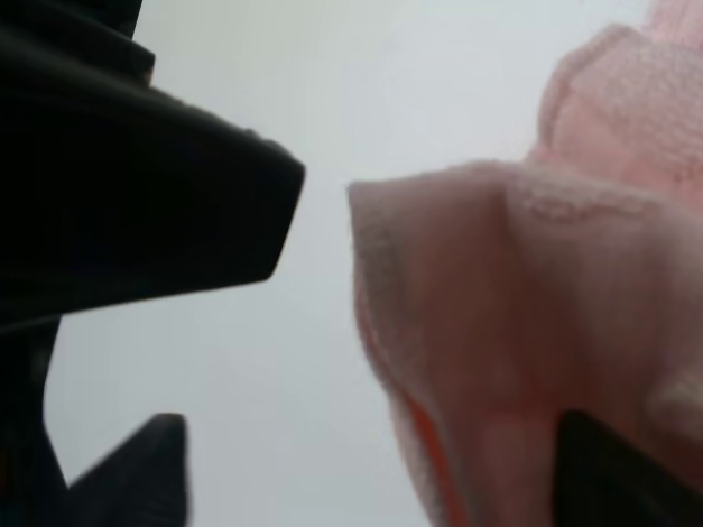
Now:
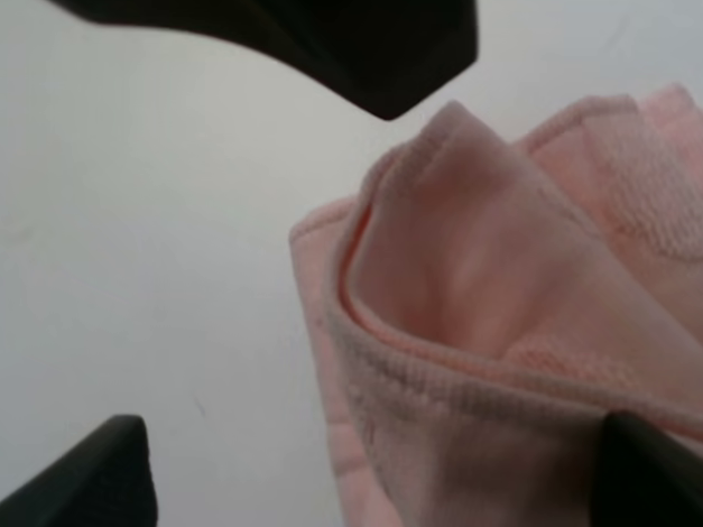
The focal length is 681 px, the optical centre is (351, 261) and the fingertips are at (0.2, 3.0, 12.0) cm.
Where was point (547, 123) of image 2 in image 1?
[541, 112]
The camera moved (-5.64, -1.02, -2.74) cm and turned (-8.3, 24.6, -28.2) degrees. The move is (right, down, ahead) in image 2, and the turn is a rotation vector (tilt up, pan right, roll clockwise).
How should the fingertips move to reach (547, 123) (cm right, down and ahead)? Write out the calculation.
In image 1: (541, 112)
Lens distortion: small
Corrected for the turn = (541, 112) rotated by (8.3, -24.6, 28.2) degrees = (327, 54)
Shift in x = 327 - 547 = -220 px
Pixels from centre = 327 - 351 = -24 px
Depth = (focal length * move right - pixels from centre * move ahead) / shift = (681 * (-5.64) - (-24) * (-2.74)) / (-220) = (-3840.84 - 65.76) / (-220) = -3906.6 / (-220) = 17.8 cm
Right of the camera = (x - centre x) * depth / focal length = (547 - 351) * 17.8 / 681 = 5.1 cm
Down from the camera = (y - centre y) * depth / focal length = (123 - 261) * 17.8 / 681 = -3.6 cm
Offset = (right, down, depth) - fingertips = (5.1, -3.6, 17.8) - (0.2, 3.0, 12.0) = (4.9, -6.6, 5.8) cm
Between the fingers? no
